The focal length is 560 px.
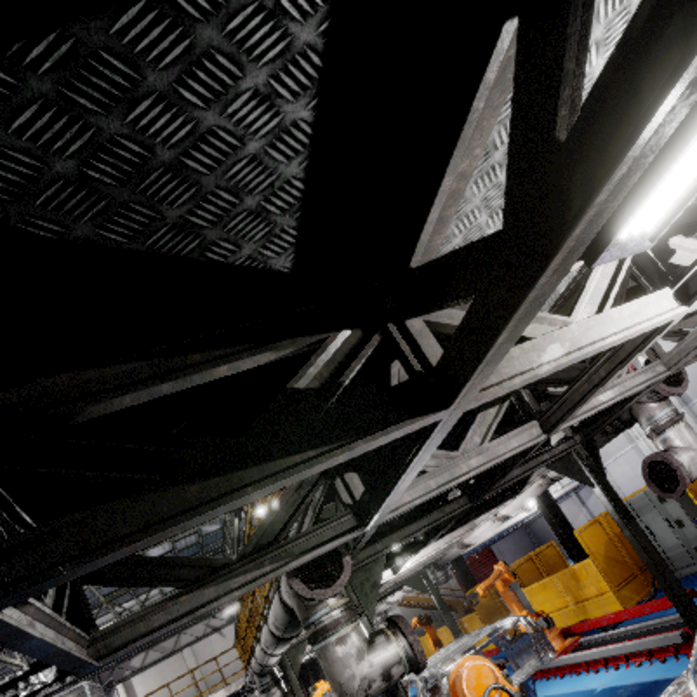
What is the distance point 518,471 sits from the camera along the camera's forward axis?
714 cm

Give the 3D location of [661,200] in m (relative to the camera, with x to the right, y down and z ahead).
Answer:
(1.78, -0.83, 3.01)

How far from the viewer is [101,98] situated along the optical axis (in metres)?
1.64

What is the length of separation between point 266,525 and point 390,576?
659cm

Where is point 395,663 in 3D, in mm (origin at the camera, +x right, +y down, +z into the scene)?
(444, 2899, 4871)

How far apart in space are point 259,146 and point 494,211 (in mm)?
1465

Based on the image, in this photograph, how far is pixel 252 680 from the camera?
45.4ft

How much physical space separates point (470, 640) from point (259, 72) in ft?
30.5

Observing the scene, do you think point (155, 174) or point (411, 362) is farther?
point (411, 362)

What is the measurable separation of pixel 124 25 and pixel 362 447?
5.47 feet

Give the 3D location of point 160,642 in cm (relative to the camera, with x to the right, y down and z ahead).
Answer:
(-1131, 1823, 3486)

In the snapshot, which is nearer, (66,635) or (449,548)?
(66,635)

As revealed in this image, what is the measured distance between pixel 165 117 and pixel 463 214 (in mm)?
1567

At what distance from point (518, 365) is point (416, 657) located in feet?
11.1

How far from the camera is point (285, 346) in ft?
8.84

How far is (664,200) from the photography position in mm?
3012

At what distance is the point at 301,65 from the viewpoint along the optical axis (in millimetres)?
1810

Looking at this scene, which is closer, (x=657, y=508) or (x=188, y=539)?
(x=657, y=508)

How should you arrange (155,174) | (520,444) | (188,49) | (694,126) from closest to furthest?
(188,49) → (155,174) → (694,126) → (520,444)

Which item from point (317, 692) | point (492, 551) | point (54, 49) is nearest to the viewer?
point (54, 49)

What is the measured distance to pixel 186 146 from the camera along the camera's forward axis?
1.87 meters

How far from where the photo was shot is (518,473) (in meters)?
7.13

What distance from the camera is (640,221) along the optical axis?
3.15 metres
